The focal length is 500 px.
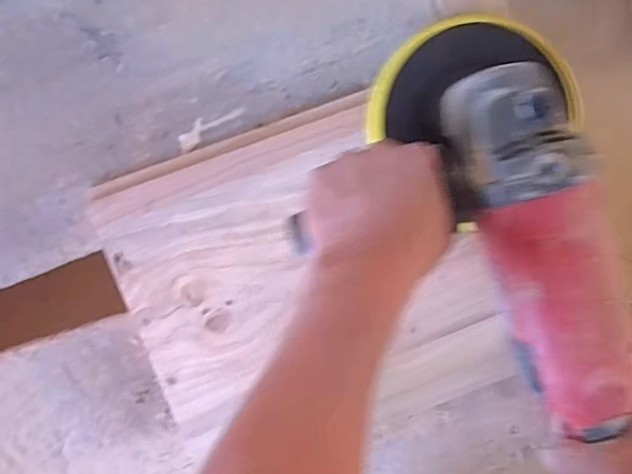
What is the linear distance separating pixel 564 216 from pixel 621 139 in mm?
1011

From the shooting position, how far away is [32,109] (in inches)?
17.45

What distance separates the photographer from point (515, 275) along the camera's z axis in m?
0.346

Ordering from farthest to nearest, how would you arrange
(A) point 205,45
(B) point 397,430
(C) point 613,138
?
1. (C) point 613,138
2. (B) point 397,430
3. (A) point 205,45

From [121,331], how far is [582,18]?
3.689 feet

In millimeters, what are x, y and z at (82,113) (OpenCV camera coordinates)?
(-201, -107, 445)

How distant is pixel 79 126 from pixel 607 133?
112.6cm

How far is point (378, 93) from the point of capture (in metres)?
0.424

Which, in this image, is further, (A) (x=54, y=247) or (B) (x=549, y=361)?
(A) (x=54, y=247)

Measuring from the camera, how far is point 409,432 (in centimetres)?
48.8

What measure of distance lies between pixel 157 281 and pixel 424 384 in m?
0.263

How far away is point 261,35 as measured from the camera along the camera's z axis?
43.8 cm

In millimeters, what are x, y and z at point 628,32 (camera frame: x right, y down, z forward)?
(685, -447, 1076)

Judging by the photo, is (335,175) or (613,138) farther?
(613,138)

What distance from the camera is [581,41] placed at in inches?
42.92

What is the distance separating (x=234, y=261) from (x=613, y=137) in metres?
1.057

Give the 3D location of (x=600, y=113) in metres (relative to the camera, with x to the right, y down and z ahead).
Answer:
(0.652, -0.282, 1.126)

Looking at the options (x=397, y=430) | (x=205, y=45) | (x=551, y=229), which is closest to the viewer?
(x=551, y=229)

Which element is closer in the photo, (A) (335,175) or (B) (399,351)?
(A) (335,175)

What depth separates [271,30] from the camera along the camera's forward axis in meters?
0.438

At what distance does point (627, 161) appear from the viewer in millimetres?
1158

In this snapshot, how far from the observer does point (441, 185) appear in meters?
0.328

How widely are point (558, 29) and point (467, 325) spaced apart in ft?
3.047
